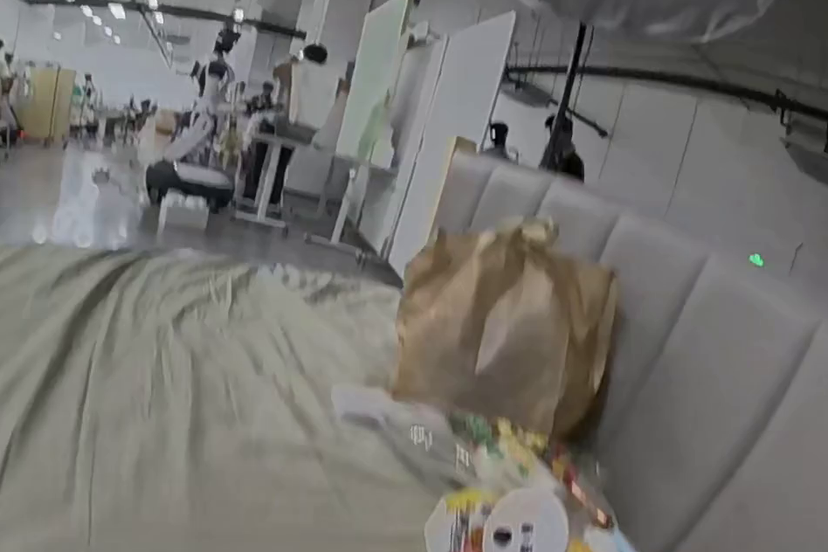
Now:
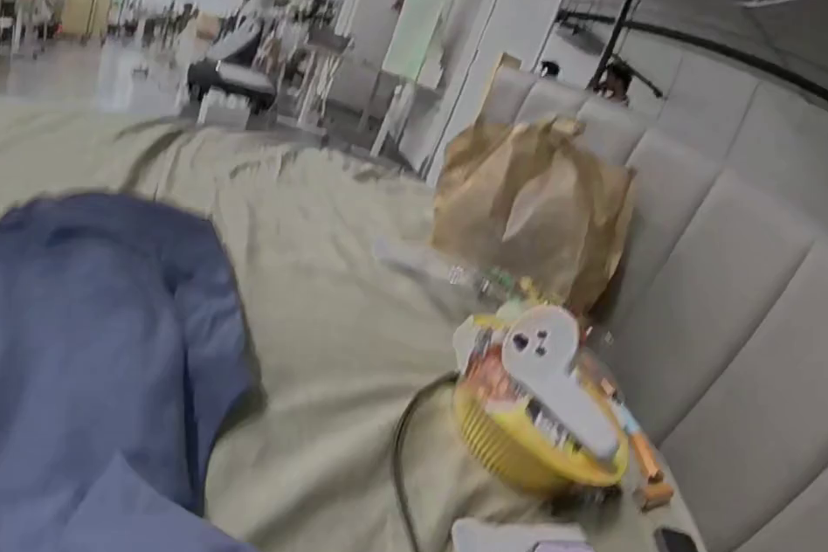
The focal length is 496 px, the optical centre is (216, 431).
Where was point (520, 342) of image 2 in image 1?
[503, 537]
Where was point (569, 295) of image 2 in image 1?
[551, 427]
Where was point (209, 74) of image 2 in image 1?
[167, 176]
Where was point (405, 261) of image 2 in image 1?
[370, 414]
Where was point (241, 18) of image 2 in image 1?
[195, 115]
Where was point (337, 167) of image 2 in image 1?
[292, 288]
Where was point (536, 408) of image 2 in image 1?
out of view
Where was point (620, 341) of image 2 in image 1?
[610, 464]
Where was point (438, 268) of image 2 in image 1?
[407, 424]
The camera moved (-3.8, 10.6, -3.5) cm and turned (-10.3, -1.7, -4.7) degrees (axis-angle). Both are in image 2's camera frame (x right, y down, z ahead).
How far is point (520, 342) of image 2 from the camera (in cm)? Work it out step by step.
Match in image 1: (503, 537)
Lens distortion: too large to triangulate
Estimated depth ~ 34.1 cm
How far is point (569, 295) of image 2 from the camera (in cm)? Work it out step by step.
Match in image 1: (551, 427)
Lens distortion: too large to triangulate
Estimated depth ~ 49.4 cm
